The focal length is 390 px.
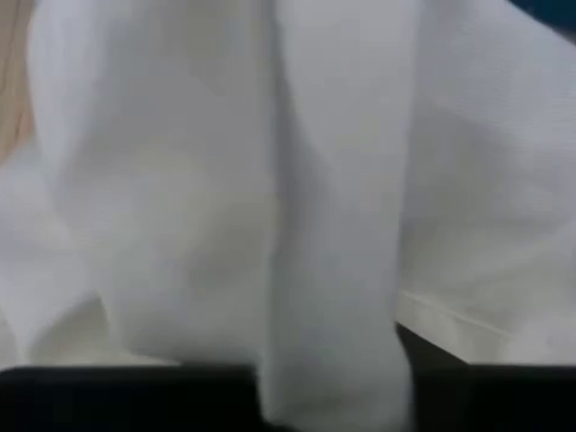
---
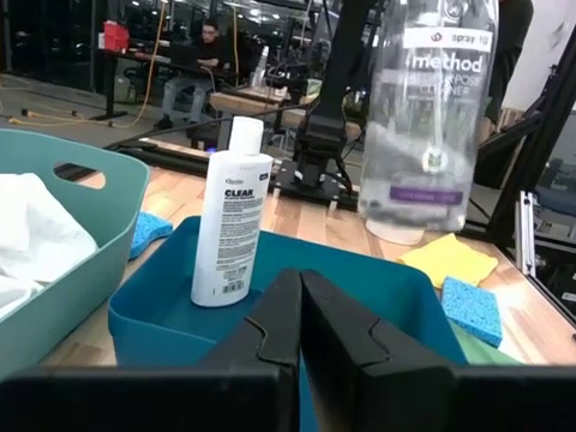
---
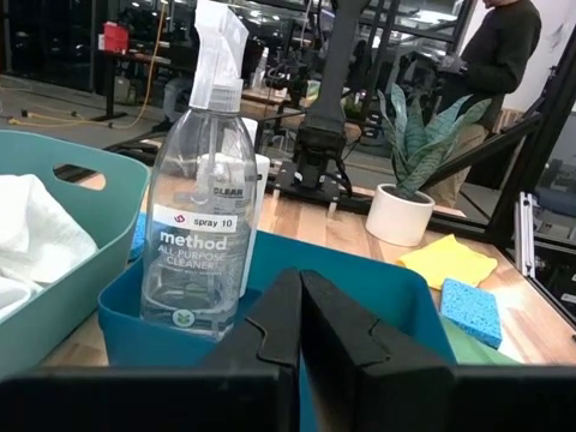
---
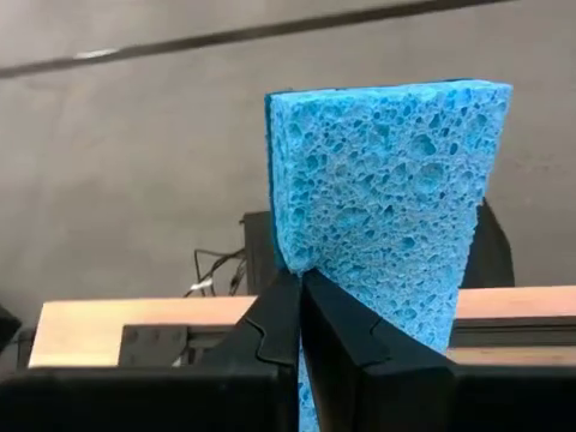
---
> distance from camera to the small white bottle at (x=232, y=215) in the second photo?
The camera sees the small white bottle at (x=232, y=215) in the second photo at a depth of 346 mm.
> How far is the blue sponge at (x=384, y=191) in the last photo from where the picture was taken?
From the look of it, the blue sponge at (x=384, y=191) in the last photo is 105 mm from the camera.
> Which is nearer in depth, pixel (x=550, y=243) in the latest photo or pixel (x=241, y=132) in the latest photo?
Between pixel (x=550, y=243) in the latest photo and pixel (x=241, y=132) in the latest photo, the lens is nearest to pixel (x=550, y=243) in the latest photo.
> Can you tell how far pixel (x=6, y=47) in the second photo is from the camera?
The camera depth at pixel (x=6, y=47) in the second photo is 4211 mm.
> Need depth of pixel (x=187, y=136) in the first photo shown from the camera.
Pixel (x=187, y=136) in the first photo shown appears at a camera distance of 108 mm.
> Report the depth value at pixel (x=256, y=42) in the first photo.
Seen from the camera, pixel (x=256, y=42) in the first photo lies at a depth of 108 mm.
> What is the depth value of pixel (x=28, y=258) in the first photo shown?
Measured from the camera, pixel (x=28, y=258) in the first photo shown is 103 mm away.
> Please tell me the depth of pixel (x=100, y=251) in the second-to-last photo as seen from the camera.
In camera coordinates, pixel (x=100, y=251) in the second-to-last photo has a depth of 292 mm.
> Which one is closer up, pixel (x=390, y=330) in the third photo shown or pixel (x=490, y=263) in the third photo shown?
When pixel (x=390, y=330) in the third photo shown and pixel (x=490, y=263) in the third photo shown are compared by distance to the camera, the closer is pixel (x=390, y=330) in the third photo shown.
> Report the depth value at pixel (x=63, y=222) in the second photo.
The camera's distance to pixel (x=63, y=222) in the second photo comes out to 345 mm.
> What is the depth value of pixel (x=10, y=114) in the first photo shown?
In camera coordinates, pixel (x=10, y=114) in the first photo shown has a depth of 102 mm.
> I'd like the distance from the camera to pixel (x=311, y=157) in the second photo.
From where the picture was taken, pixel (x=311, y=157) in the second photo is about 724 mm away.
